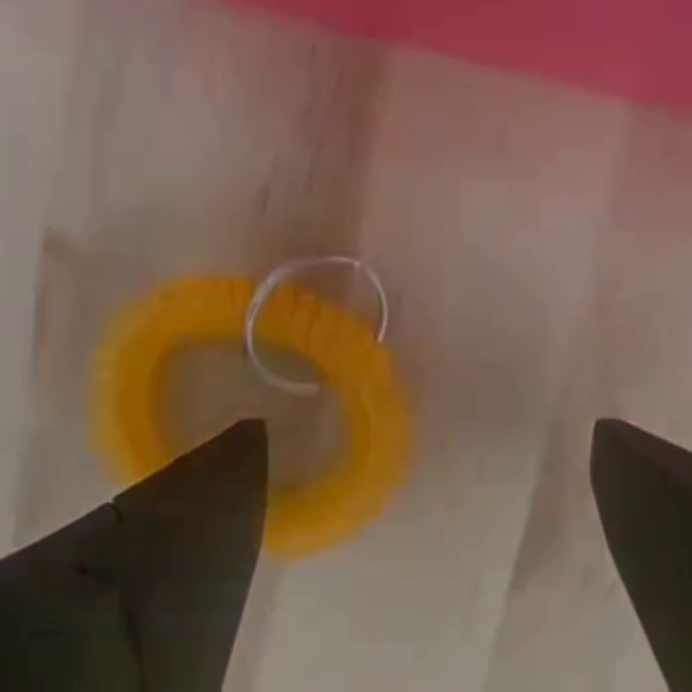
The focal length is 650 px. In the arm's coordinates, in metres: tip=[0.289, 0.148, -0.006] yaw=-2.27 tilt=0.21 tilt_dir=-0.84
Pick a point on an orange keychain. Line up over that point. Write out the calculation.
Orange keychain: pixel (250, 411)
Going straight down, the gripper lands at: (434, 441)
Gap right in the picture ~ -0.031 m
Gap up in the picture ~ 0.006 m
Picture right, in the arm's axes = (cos(yaw), sin(yaw)) = (cos(-2.27), sin(-2.27)) = (-0.644, -0.765)
Picture up, in the arm's axes = (-sin(yaw), cos(yaw)) = (0.765, -0.644)
Move = gap right * picture right + gap up * picture up = -0.031 * (-0.644, -0.765) + 0.006 * (0.765, -0.644) = (0.025, 0.020) m
Goal = tip + move = (0.289, 0.148) + (0.025, 0.020) = (0.314, 0.168) m
Distance to move = sqrt(0.025**2 + 0.020**2) = 0.032 m
Already lined up (within 0.02 m)? 0.032 >= 0.02, so no
